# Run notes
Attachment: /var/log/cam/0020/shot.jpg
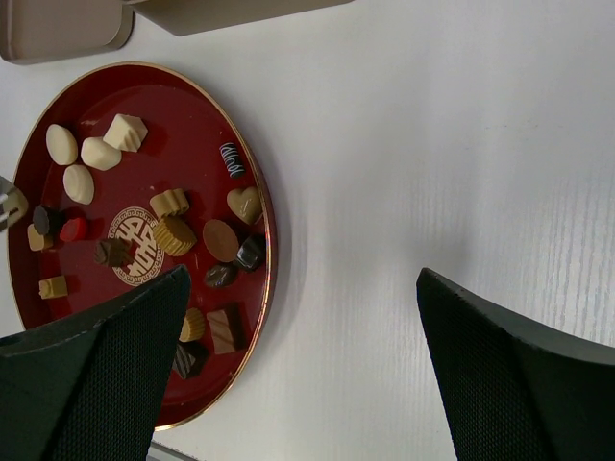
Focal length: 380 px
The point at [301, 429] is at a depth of 10.7in.
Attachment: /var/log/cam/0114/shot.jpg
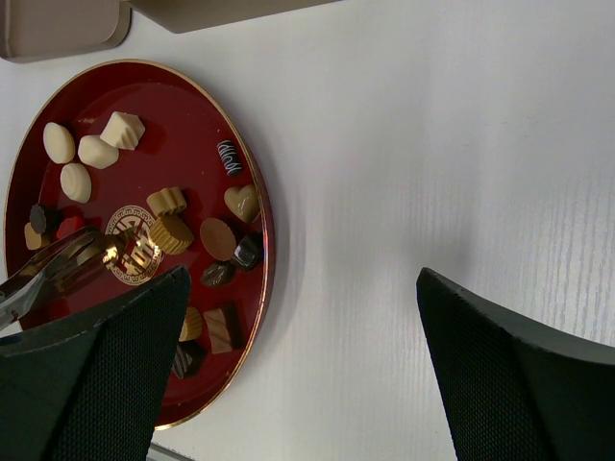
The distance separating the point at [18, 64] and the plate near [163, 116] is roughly 8.7in.
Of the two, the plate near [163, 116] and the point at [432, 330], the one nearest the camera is the point at [432, 330].
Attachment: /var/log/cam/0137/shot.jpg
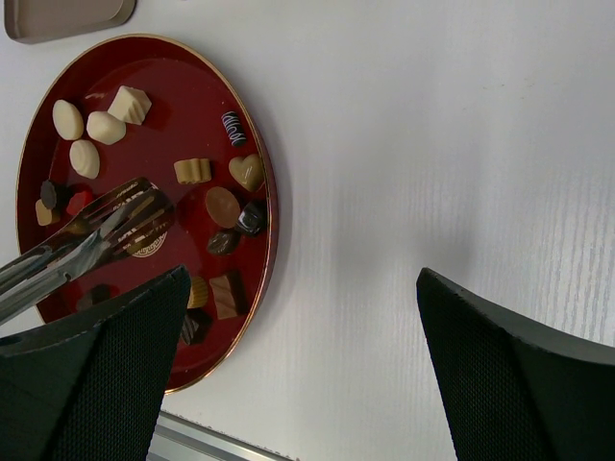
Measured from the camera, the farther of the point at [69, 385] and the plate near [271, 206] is the plate near [271, 206].
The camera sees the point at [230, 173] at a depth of 11.5in.
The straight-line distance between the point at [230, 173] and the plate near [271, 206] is 2.3in.
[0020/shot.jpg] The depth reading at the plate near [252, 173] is 10.9in.
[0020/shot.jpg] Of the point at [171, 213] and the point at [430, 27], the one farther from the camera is the point at [171, 213].
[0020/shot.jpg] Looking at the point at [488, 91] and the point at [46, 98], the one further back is the point at [46, 98].
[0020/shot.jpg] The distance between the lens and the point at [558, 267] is 8.1in.
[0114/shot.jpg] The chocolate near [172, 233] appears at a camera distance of 11.0in.
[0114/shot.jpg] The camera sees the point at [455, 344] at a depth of 4.4in.
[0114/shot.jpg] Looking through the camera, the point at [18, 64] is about 15.6in away.
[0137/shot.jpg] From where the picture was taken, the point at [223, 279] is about 11.1in away.
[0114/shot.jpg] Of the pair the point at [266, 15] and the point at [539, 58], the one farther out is the point at [266, 15].
